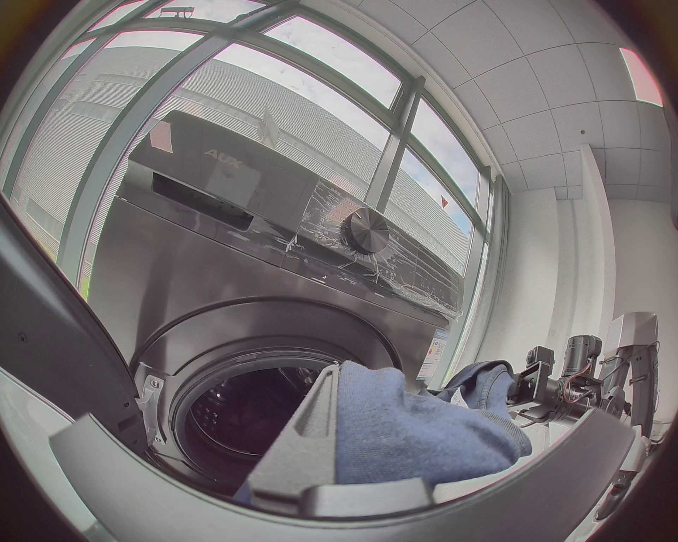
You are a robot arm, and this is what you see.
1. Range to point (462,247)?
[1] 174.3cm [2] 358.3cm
[1]
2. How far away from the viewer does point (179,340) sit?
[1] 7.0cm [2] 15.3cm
[2]
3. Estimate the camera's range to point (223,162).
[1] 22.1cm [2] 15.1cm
[2]
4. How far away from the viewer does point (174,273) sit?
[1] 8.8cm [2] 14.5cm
[2]
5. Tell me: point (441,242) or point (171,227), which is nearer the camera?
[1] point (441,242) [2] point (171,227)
[2]
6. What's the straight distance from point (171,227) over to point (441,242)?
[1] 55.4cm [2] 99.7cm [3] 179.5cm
[3]
